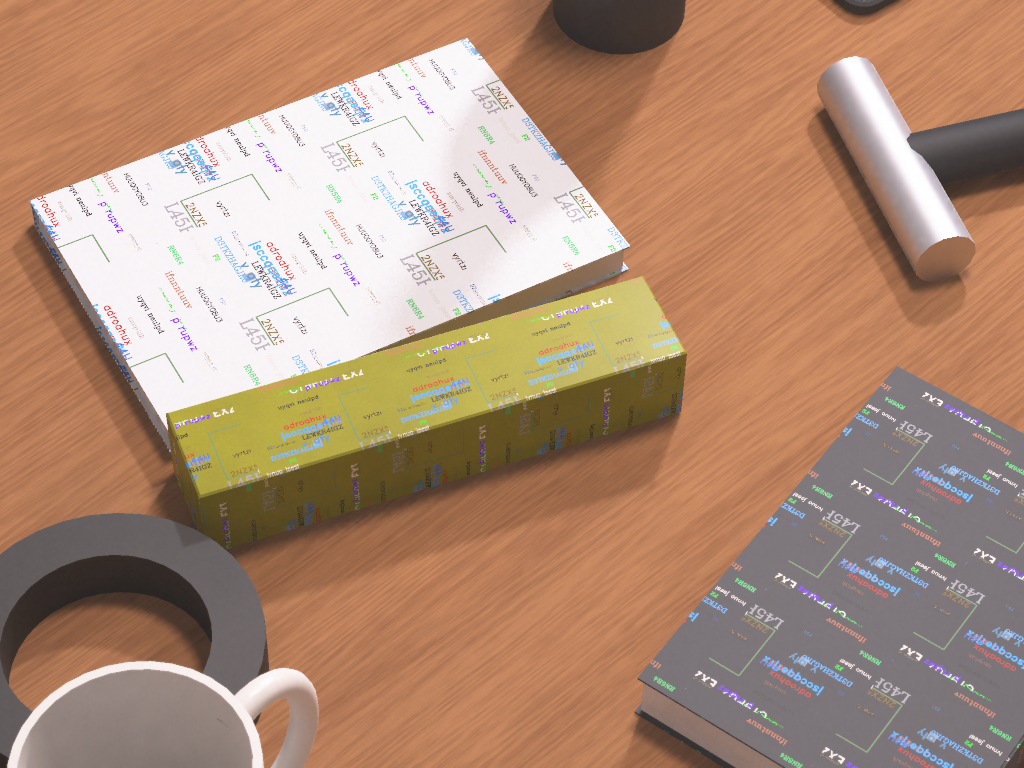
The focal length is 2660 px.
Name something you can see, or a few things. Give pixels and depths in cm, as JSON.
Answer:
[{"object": "hammer", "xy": [917, 163], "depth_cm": 111.0}, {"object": "box", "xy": [426, 413], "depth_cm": 100.7}]

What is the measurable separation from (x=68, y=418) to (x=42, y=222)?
0.311ft

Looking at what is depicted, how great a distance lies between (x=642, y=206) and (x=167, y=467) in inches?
9.32

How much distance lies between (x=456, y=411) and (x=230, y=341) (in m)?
0.107

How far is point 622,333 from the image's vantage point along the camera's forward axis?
1034 mm

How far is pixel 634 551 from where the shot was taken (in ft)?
3.327

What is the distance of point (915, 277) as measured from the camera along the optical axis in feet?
3.625

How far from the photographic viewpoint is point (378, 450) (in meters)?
1.001

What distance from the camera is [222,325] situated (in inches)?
41.86

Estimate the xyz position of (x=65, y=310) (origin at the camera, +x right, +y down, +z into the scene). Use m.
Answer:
(-0.183, -0.030, 1.087)

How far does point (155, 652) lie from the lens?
982 mm

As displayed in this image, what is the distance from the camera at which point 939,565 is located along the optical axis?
98.3 centimetres

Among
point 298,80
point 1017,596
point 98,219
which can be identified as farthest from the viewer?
point 298,80

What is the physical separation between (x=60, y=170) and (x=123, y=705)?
0.340m

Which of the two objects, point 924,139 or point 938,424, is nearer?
point 938,424

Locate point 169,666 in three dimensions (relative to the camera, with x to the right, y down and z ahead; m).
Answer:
(-0.110, 0.091, 0.854)

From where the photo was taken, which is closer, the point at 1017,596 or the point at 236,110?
the point at 1017,596

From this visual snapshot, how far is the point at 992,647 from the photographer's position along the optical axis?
3.151 ft
